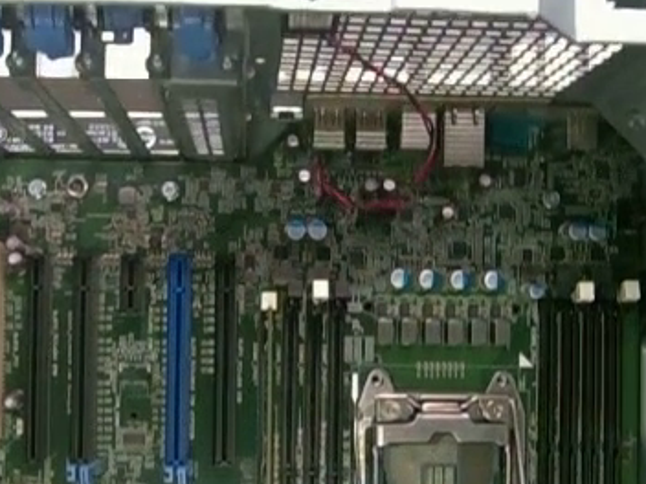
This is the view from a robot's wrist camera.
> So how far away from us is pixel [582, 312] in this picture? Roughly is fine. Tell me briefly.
Around 33 centimetres.
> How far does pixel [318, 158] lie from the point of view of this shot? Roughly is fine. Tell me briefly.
About 33 centimetres from the camera.
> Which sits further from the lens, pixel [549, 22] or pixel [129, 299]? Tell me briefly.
It's pixel [129, 299].
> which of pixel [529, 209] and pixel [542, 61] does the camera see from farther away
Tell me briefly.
Probably pixel [529, 209].
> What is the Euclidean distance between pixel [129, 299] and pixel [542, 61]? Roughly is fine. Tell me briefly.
Roughly 19 centimetres.
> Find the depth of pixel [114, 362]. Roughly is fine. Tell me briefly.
Somewhere near 31 centimetres.
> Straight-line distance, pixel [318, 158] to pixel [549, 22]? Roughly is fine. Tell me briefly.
approx 15 centimetres
